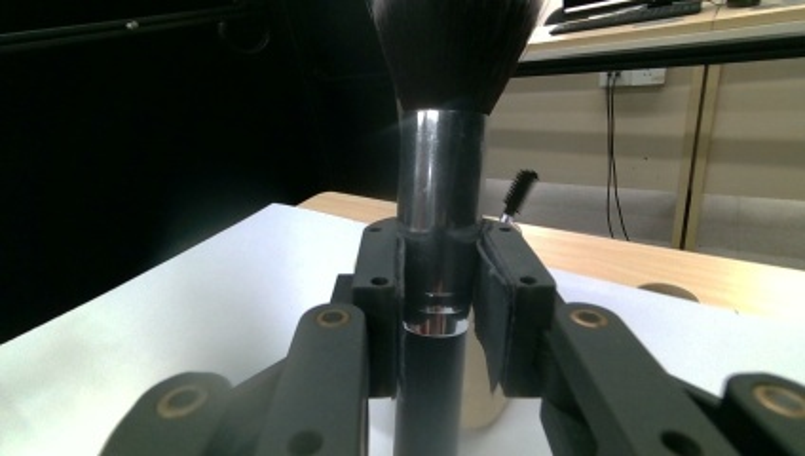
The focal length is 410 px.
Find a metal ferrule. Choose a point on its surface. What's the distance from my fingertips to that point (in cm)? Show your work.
Where the fingertips would meet: at (434, 258), depth ≈ 11.2 cm
Metal ferrule: at (443, 133), depth ≈ 7.8 cm
Forward = object depth - fingertip depth = 7.8 - 11.2 = -3.4 cm
Right of the fingertips ≈ -0.1 cm
Down from the fingertips ≈ -2.6 cm
Straight-line distance = √(forward² + right² + down²) = √((-3.4)² + (-0.1)² + (-2.6)²) = 4.3 cm
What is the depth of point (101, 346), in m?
0.403
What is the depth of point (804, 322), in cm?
29.7
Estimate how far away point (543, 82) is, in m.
1.322
